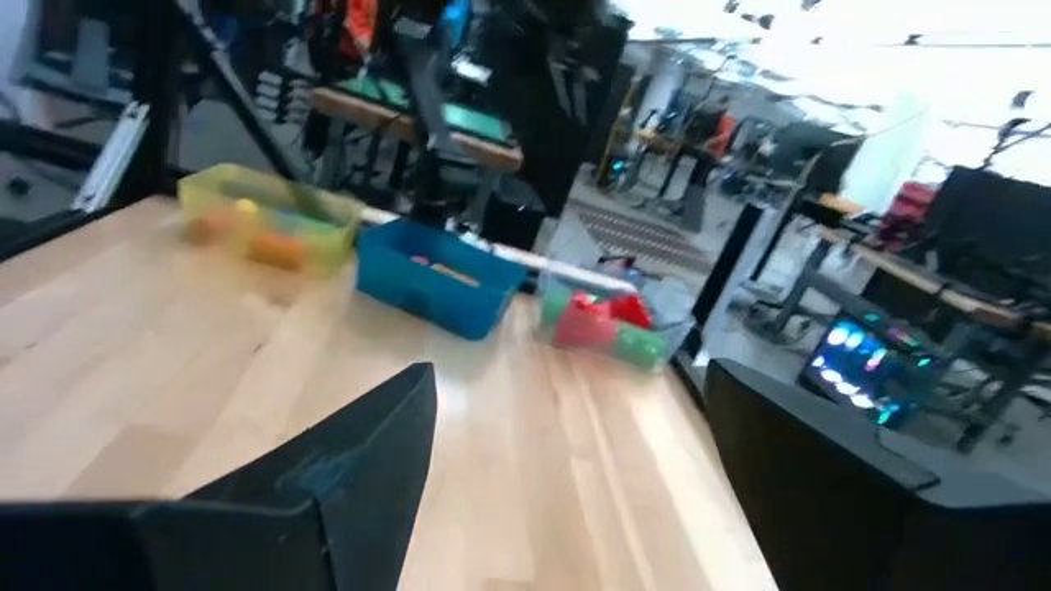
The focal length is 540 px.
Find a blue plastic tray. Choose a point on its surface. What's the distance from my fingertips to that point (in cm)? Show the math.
Where the fingertips would meet: pixel (569, 385), depth ≈ 10.9 cm
Blue plastic tray: pixel (462, 306), depth ≈ 60.2 cm
Forward = object depth - fingertip depth = 60.2 - 10.9 = 49.3 cm
Right of the fingertips ≈ -7.3 cm
Down from the fingertips ≈ -0.6 cm
Distance = √(forward² + right² + down²) = √(49.3² + (-7.3)² + (-0.6)²) = 49.8 cm
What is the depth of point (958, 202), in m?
3.50
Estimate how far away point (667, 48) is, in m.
5.04
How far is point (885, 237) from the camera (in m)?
3.63
